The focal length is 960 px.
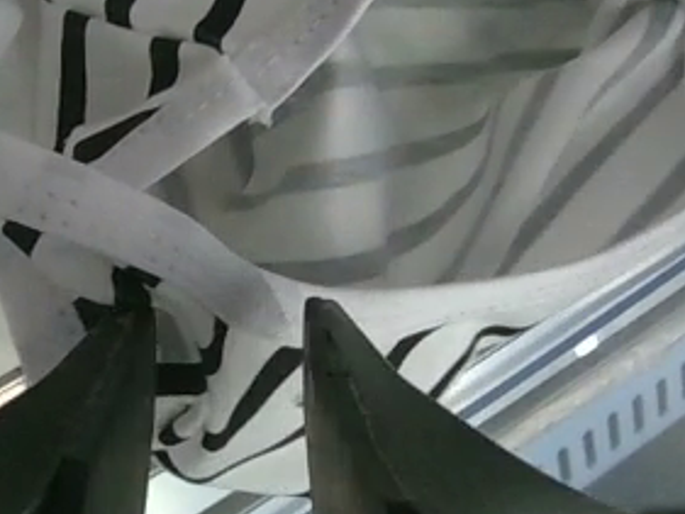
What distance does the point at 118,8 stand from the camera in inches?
6.49

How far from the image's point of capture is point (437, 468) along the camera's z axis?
0.09 metres

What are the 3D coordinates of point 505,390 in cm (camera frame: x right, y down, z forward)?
(4.9, 4.0, 30.1)

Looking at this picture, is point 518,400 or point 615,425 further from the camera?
point 615,425

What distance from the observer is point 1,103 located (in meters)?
0.17

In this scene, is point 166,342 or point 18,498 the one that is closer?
point 18,498

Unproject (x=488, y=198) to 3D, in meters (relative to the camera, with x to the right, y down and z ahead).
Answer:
(0.031, -0.013, 0.211)

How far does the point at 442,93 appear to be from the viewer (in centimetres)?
23.2

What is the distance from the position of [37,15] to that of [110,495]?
11.0 cm

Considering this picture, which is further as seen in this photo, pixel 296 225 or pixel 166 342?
pixel 296 225

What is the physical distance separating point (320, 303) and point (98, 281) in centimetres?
3.7

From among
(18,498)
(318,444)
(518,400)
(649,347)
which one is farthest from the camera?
(649,347)

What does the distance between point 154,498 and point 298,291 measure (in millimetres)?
113

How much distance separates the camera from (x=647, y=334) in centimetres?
32.7

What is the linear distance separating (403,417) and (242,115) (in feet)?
0.24

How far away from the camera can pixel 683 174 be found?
0.20 m

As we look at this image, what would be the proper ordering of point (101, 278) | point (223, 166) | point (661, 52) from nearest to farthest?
point (101, 278) → point (223, 166) → point (661, 52)

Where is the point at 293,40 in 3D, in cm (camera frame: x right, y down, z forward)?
(-0.8, -3.6, 15.6)

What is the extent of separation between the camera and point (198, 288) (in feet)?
0.48

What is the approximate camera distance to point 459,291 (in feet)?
0.59

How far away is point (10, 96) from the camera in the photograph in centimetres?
17.0

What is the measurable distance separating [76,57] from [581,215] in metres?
0.11

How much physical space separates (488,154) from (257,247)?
0.06m
